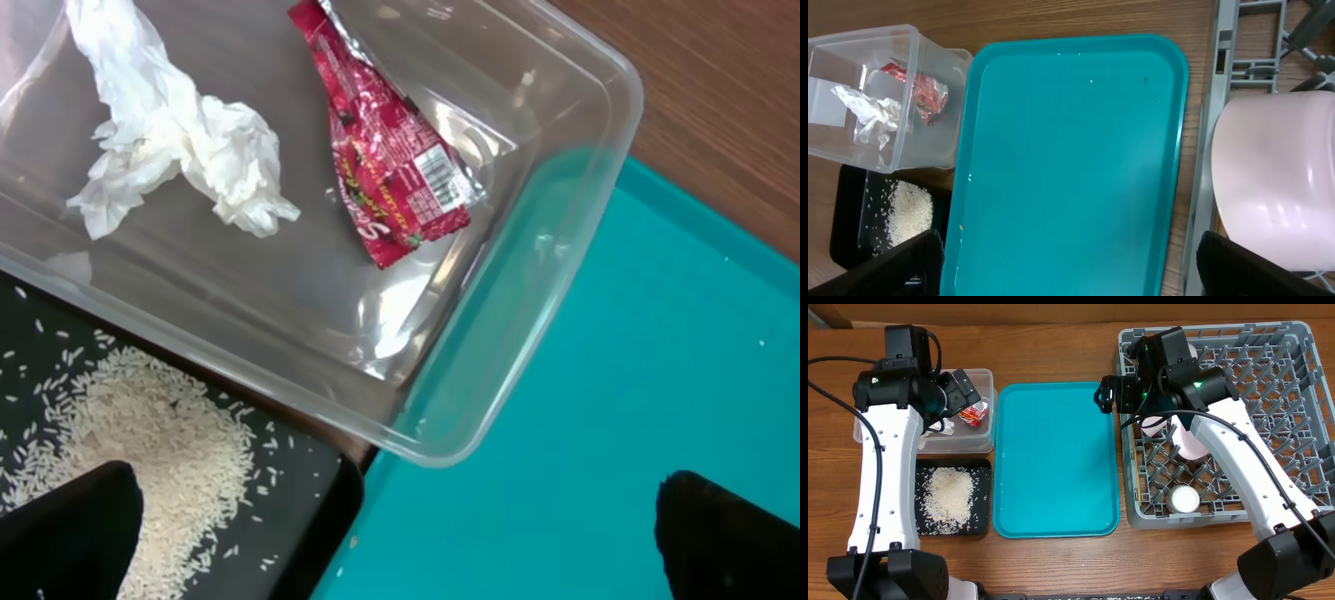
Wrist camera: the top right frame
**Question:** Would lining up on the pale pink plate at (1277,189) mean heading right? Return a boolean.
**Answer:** true

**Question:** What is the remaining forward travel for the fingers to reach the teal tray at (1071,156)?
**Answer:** 22.4 centimetres

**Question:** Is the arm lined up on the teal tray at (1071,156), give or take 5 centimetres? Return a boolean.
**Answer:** false

